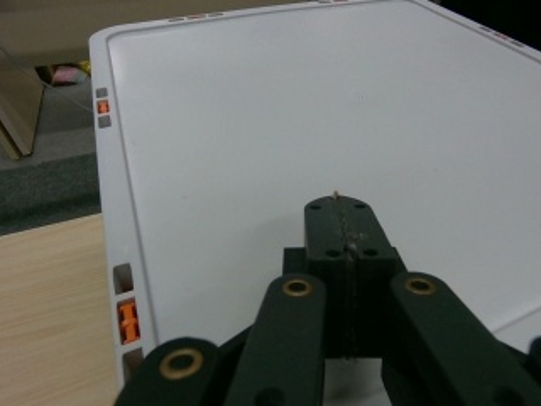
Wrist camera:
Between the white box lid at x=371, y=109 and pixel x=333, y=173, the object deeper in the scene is the white box lid at x=371, y=109.
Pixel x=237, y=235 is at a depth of 121mm.
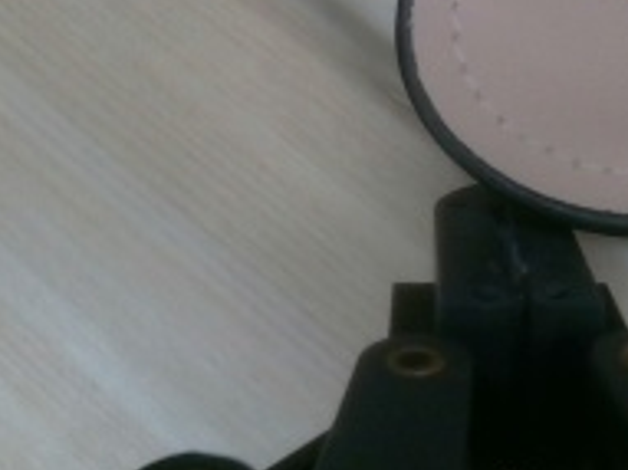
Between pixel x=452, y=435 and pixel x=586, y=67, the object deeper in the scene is pixel x=586, y=67.
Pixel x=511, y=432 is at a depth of 78mm.
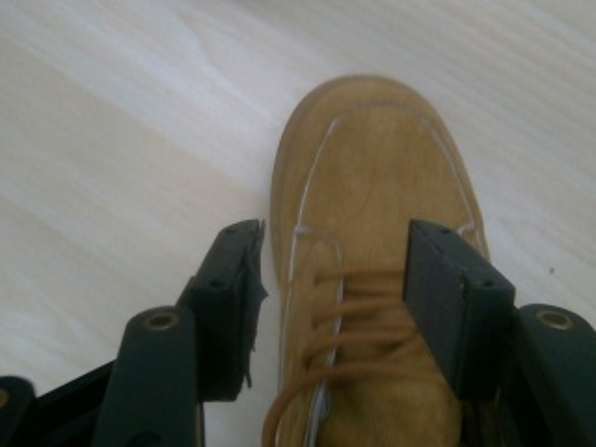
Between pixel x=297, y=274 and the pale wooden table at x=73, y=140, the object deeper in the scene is the pale wooden table at x=73, y=140.
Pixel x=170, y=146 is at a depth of 236mm.
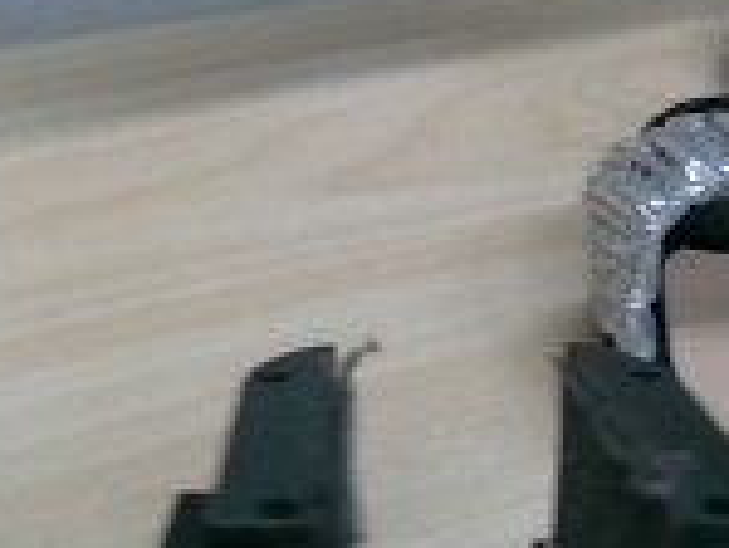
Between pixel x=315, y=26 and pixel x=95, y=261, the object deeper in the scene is pixel x=315, y=26.
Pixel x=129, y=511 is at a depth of 161mm.
